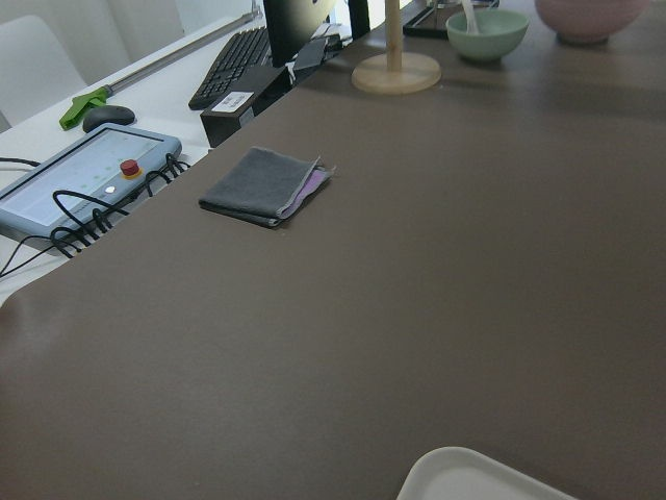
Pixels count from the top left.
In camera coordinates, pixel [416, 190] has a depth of 0.57 metres.
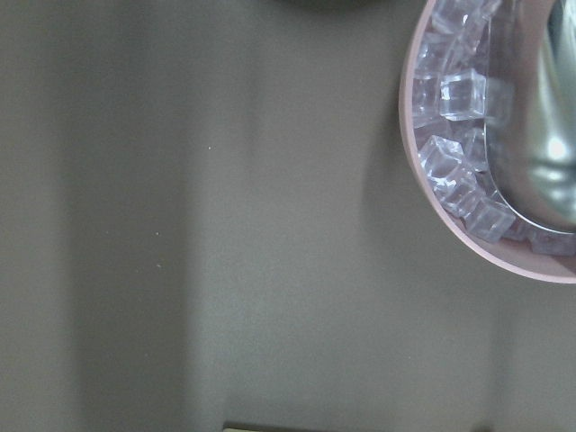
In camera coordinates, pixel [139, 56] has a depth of 0.29 metres.
